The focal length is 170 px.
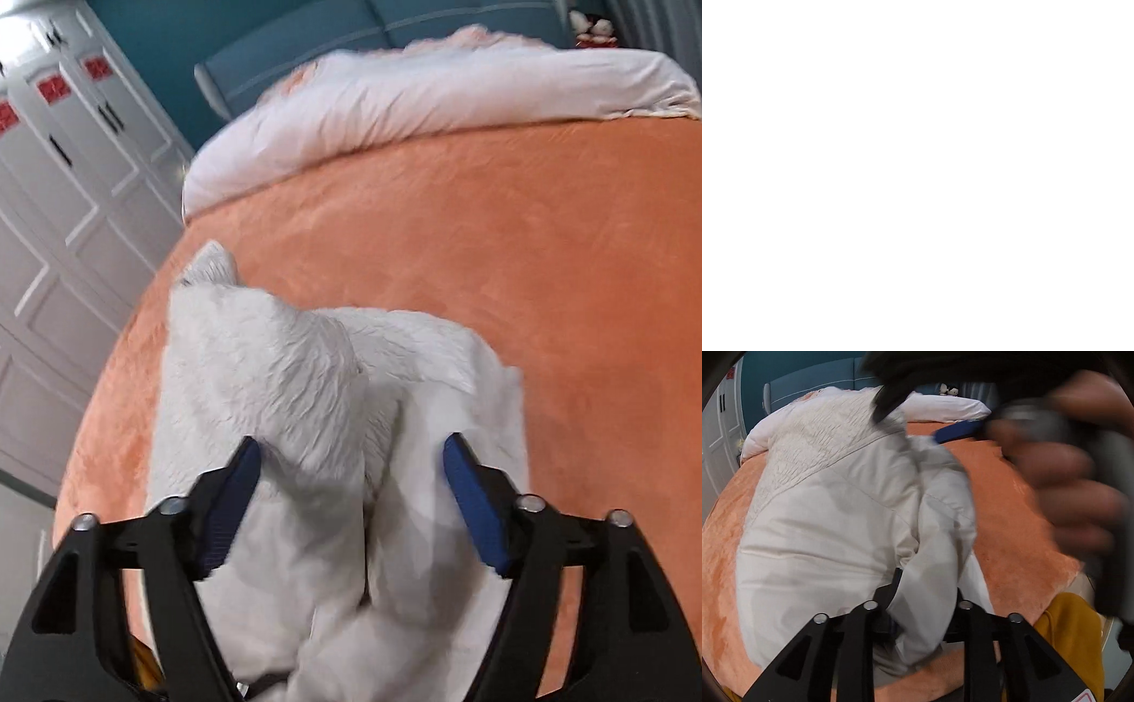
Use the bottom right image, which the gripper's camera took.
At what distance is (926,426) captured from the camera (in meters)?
0.737

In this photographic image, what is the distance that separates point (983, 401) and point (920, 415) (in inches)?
47.74

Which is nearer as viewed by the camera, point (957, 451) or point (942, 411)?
point (957, 451)

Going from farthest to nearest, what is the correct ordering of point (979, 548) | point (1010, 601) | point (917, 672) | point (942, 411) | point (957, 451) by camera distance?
point (942, 411), point (957, 451), point (979, 548), point (1010, 601), point (917, 672)

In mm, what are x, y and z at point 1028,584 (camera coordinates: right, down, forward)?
(177, 82, 220)

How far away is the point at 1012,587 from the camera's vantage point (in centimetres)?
21.5

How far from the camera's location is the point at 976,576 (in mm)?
187

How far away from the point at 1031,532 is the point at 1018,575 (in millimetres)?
123

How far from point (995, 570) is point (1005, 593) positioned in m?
0.040

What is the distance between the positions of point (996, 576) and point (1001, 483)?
0.955 feet

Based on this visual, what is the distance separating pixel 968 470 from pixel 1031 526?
232 millimetres

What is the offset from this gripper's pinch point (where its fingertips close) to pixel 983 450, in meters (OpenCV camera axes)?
(0.257, -0.362, 0.441)

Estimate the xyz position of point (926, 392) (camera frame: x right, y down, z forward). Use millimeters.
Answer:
(83, -1529, 1353)

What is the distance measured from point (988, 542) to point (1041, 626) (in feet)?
0.555

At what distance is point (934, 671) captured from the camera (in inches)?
5.51

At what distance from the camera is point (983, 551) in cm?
25.5

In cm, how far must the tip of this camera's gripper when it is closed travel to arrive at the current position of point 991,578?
14.7

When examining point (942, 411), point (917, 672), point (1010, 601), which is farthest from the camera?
point (942, 411)

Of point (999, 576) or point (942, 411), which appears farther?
point (942, 411)

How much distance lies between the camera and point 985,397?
1282mm

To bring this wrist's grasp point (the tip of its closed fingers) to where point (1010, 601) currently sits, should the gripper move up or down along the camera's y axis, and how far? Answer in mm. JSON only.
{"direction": "down", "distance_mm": 63}

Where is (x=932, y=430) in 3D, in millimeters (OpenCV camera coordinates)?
(61, -484, 687)

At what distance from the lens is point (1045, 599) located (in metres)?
0.201

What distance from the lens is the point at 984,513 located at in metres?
0.315

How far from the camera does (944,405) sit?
789 mm

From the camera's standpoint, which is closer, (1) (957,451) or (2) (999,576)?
(2) (999,576)
